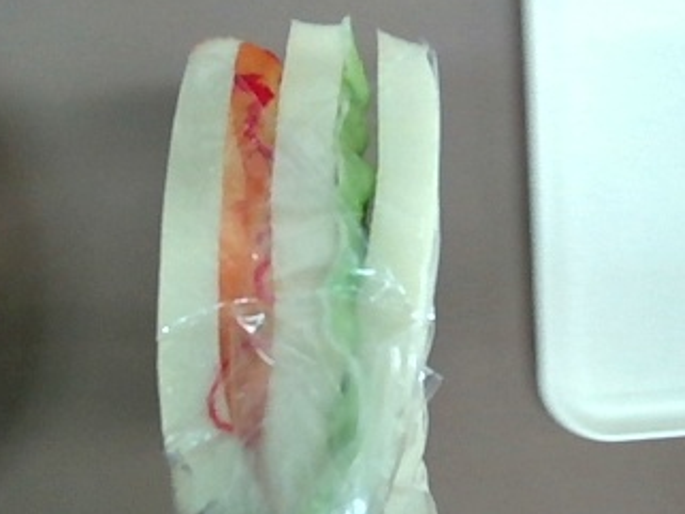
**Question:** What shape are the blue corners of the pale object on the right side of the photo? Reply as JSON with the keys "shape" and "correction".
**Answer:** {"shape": "rounded", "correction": "The visible corner is whitish, not blue."}

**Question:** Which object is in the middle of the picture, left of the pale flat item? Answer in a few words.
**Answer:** A sandwich in clear wrap

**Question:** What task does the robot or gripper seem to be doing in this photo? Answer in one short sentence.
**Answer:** It seems to be handling packaged food near a tray.

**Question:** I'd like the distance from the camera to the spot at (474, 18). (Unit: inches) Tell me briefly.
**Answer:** Looks like 12.9 inches.

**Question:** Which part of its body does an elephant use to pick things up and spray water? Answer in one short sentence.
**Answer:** An elephant uses its trunk.

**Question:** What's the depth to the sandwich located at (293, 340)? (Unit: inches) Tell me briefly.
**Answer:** I'd estimate 4.8 inches.

